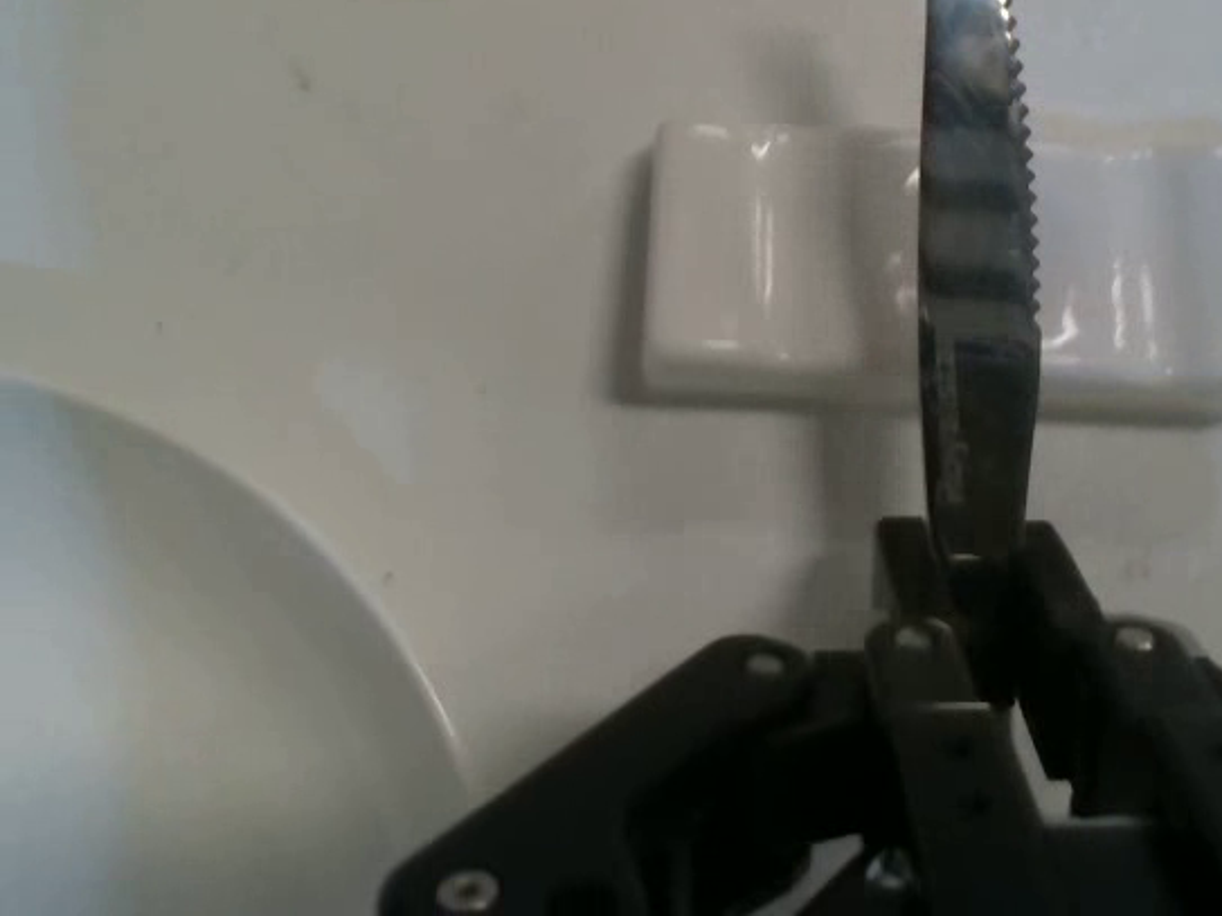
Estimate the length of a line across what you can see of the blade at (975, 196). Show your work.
Actual span ≈ 1.3 cm
Edge pixels: (922, 197), (1032, 195)
Span in the image = √((1032 − 922)² + (197 − 195)²) = 110 px
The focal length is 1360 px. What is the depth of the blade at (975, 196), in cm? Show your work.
Depth = focal length × actual span / span in the image = 1360 × 1.3 / 110 = 16.1 cm
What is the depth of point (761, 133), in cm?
21.2
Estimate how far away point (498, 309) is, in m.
0.218
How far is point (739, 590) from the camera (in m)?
0.212
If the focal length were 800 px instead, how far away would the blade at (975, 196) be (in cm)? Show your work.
Depth = focal length × actual span / span in the image = 800 × 1.3 / 110 = 9.5 cm
